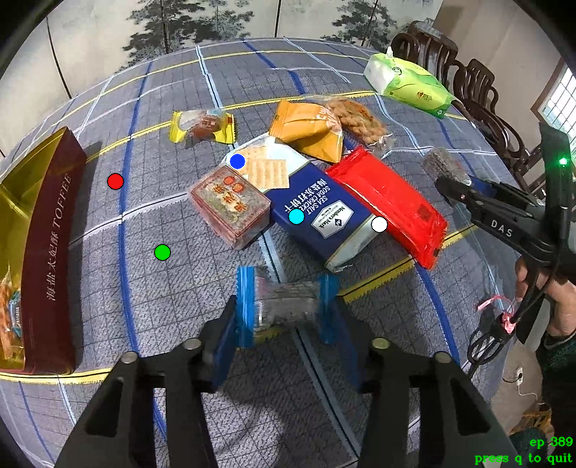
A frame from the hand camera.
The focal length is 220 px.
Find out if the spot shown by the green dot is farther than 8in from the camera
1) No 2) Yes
1
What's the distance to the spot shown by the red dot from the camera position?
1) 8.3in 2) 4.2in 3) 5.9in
3
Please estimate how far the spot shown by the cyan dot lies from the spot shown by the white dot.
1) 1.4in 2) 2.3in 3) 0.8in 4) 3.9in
2
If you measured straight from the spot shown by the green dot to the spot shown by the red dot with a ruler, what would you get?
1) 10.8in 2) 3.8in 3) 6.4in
2
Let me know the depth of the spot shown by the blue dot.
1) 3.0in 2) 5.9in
2
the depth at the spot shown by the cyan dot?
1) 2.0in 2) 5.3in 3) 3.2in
2
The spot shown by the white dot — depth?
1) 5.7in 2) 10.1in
1
